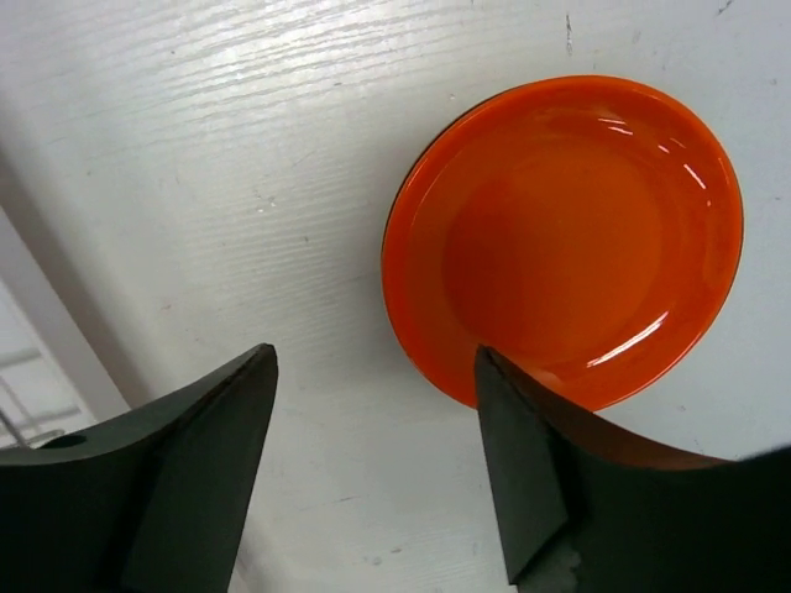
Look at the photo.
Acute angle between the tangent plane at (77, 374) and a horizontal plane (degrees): 81 degrees
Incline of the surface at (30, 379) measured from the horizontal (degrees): 0 degrees
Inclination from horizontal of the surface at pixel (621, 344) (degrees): 31 degrees
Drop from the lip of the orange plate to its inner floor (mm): 25 mm
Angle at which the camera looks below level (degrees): 68 degrees
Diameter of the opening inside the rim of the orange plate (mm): 138 mm
